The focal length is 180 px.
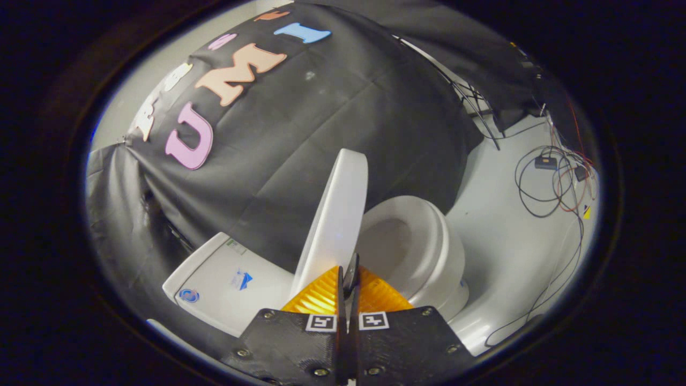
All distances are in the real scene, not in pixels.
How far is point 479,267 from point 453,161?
539mm

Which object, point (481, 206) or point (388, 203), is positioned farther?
point (481, 206)

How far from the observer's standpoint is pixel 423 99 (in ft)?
1.856

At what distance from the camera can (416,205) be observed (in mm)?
324

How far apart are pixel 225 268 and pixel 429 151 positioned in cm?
83.3

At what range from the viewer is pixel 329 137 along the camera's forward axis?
579 mm

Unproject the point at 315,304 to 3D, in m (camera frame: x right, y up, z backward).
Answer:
(-0.019, -0.070, -0.084)

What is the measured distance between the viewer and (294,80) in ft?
1.612

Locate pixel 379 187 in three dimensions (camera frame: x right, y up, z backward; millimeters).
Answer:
(123, 55, -660)

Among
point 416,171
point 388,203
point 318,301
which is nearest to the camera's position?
point 318,301

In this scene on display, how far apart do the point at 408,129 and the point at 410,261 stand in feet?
1.843

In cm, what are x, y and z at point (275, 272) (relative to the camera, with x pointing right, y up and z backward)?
(-20.9, -24.2, -44.3)

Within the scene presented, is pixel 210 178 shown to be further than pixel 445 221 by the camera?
Yes

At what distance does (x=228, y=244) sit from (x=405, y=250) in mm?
482

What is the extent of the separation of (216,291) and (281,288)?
185 mm

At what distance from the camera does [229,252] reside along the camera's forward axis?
15.68 inches

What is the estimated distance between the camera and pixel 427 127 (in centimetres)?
60.8

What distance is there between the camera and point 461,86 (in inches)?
29.67

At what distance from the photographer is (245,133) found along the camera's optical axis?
1.787 feet

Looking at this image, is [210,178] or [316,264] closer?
[316,264]

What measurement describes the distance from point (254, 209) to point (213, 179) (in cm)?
25.0

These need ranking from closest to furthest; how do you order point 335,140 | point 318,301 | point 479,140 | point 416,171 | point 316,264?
point 318,301
point 316,264
point 335,140
point 416,171
point 479,140

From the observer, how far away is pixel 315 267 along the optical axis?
13.1cm
